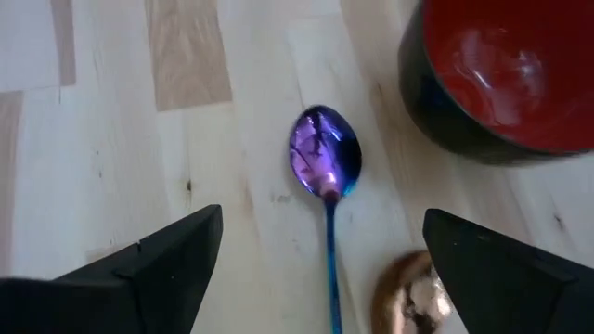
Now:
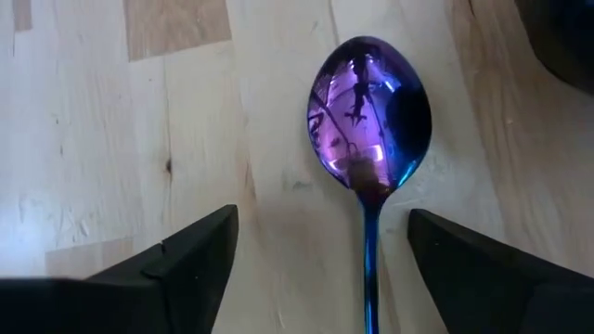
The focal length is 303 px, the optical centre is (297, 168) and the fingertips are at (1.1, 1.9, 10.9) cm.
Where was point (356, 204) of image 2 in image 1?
[321, 208]
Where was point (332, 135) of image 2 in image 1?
[302, 166]
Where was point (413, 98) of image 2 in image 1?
[350, 144]
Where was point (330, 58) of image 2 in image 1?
[300, 118]
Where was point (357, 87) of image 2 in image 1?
[315, 136]
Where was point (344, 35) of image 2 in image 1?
[307, 104]
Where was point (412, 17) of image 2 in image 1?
[347, 95]
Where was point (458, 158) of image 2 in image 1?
[378, 181]
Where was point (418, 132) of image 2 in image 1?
[354, 164]
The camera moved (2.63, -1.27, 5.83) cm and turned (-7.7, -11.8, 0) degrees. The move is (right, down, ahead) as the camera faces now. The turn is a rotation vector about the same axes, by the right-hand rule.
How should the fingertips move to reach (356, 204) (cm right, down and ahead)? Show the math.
Same point in image 1: (321, 208)
Lens distortion: small
Corrected for the turn = (321, 208) rotated by (7.7, 11.8, 0) degrees = (385, 168)
Shift in y = 168 - 204 = -36 px
Pixels from centre = 168 - 168 = 0 px
Depth = (focal length * move down - pixels from centre * move ahead) / shift = (303 * (-1.27) - 0 * 5.83) / (-36) = (-384.81 - 0) / (-36) = -384.81 / (-36) = 10.7 cm
Right of the camera = (x - centre x) * depth / focal length = (356 - 297) * 10.7 / 303 = 2.1 cm
Down from the camera = (y - centre y) * depth / focal length = (204 - 168) * 10.7 / 303 = 1.3 cm
From the fingertips = (right, down, depth) - fingertips = (2.1, 1.3, 10.7) - (1.1, 1.9, 10.9) = (1.0, -0.6, -0.2) cm
If I closed now, would that point be between the fingertips? yes
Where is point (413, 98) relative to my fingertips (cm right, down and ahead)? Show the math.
Same point in image 1: (350, 144)
Lens distortion: small
Corrected for the turn = (350, 144) rotated by (7.7, 11.8, 0) degrees = (420, 99)
Shift in x = 420 - 413 = 7 px, too small to triangulate
Depth by eye ≈ 10.4 cm
Right of the camera = (x - centre x) * depth / focal length = (413 - 297) * 10.4 / 303 = 4.0 cm
Down from the camera = (y - centre y) * depth / focal length = (98 - 168) * 10.4 / 303 = -2.4 cm
From the fingertips = (right, down, depth) - fingertips = (4.0, -2.4, 10.4) - (1.1, 1.9, 10.9) = (2.9, -4.3, -0.5) cm
If I closed now, would that point be between the fingertips? no
